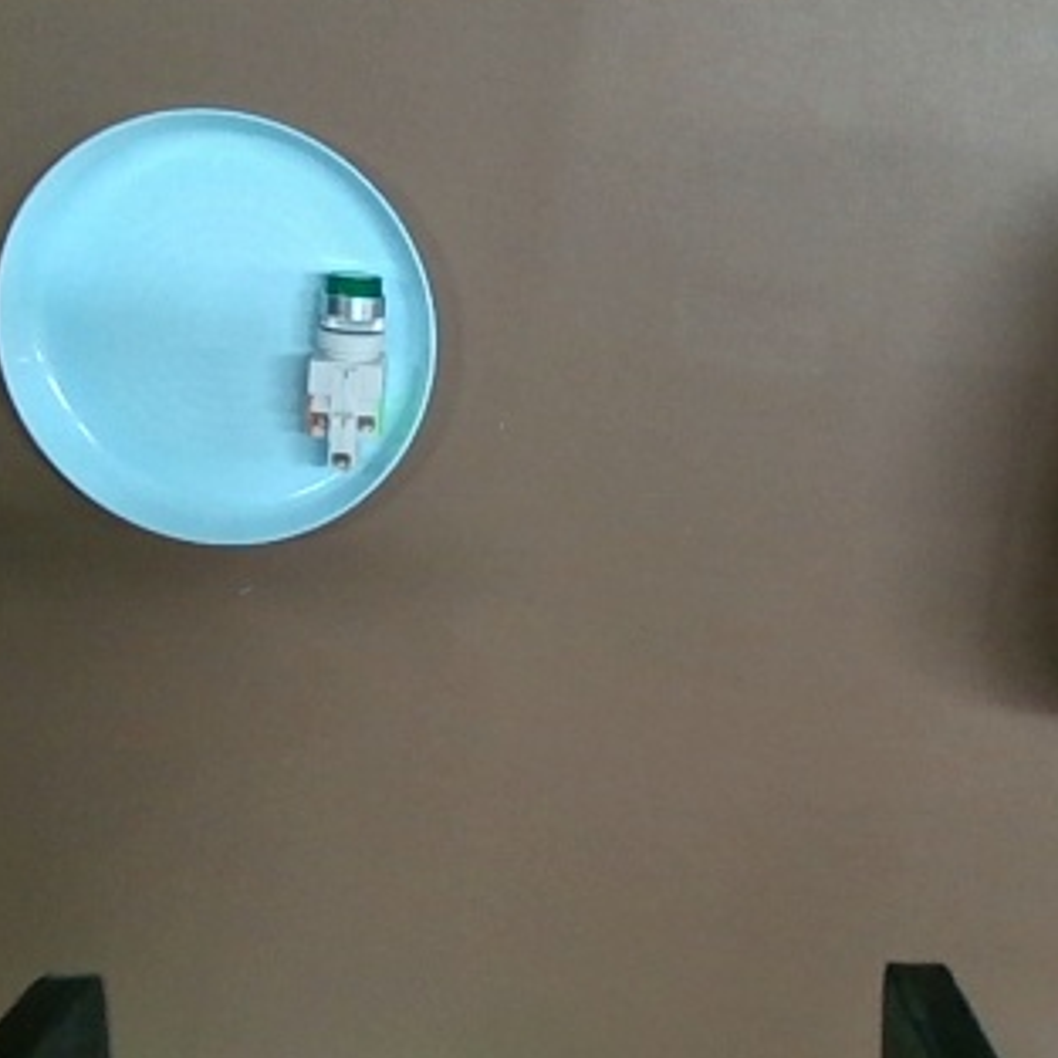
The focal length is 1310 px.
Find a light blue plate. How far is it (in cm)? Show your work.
Location: (163, 261)
Edge pixels: (214, 109), (214, 542)
Size in the image = 542 - 109 = 433 px
True size: about 18.5 cm
Distance from the camera = focal length * true size / size in the image = 1310 * 18.5 / 433 = 56.0 cm
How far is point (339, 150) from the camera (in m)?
0.549
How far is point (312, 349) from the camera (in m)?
0.569
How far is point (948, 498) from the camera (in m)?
0.600
